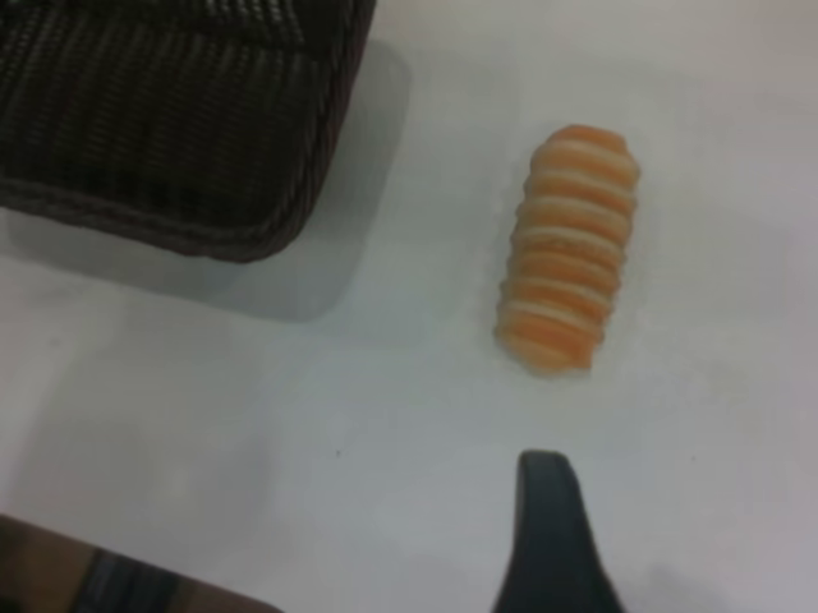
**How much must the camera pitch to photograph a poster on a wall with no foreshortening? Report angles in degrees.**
roughly 69 deg

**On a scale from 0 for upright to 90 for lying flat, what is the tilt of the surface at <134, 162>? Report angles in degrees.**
roughly 89 deg

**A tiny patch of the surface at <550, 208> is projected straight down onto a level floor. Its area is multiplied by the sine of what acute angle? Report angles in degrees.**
roughly 75 deg

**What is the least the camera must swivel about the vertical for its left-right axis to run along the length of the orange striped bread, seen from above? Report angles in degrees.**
roughly 75 deg

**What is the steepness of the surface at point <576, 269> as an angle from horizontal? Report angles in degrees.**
roughly 8 deg

